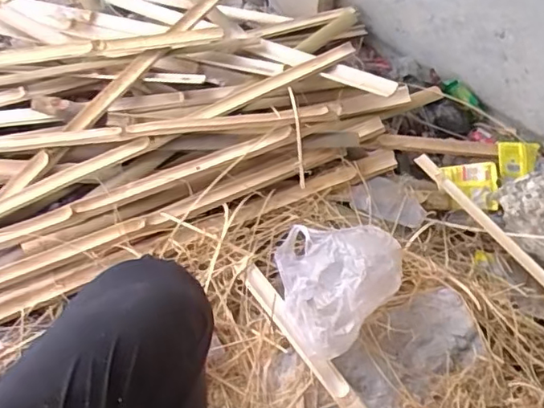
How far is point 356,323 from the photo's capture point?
803 mm

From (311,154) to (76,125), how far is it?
44.4 cm

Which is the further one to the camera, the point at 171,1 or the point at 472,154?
the point at 171,1

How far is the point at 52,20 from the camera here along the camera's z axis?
1.237m

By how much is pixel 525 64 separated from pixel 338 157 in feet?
1.386

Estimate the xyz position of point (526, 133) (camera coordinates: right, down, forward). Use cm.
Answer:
(54.6, -15.1, 116.1)

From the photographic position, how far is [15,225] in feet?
3.245

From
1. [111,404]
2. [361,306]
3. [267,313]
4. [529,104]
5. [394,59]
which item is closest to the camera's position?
[111,404]

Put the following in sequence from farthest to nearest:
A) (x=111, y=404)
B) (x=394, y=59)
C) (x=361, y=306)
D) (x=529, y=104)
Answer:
(x=394, y=59), (x=529, y=104), (x=361, y=306), (x=111, y=404)

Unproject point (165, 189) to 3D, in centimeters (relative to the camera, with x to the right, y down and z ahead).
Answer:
(-19.3, -2.6, 101.7)

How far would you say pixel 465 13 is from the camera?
43.85 inches

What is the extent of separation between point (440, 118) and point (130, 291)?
3.065ft

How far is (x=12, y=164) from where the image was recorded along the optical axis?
1.040 metres

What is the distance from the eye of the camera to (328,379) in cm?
80.2

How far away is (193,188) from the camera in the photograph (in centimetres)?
102.7

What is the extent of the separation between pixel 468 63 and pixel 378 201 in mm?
369

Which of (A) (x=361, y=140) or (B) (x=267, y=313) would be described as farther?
(A) (x=361, y=140)

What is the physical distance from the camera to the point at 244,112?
1.093 meters

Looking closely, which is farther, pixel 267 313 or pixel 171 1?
pixel 171 1

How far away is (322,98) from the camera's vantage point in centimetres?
112.9

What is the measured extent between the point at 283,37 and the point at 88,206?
57.2 centimetres

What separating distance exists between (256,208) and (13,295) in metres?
0.434

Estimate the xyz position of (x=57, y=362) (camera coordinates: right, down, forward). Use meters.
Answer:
(-0.180, 0.134, 0.474)
